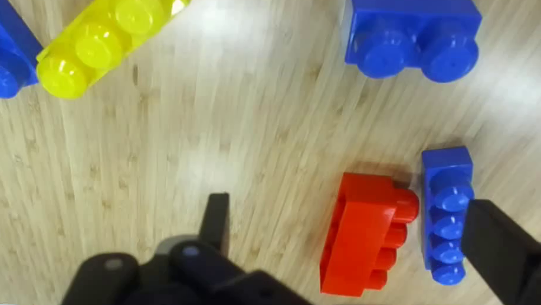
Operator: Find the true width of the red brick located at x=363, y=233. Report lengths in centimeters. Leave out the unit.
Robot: 5.8
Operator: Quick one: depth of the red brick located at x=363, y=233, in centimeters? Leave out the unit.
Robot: 33.5
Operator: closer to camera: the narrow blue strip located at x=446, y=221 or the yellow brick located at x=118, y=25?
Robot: yellow brick
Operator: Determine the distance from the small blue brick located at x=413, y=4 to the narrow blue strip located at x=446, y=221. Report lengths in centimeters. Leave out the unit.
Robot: 16.5
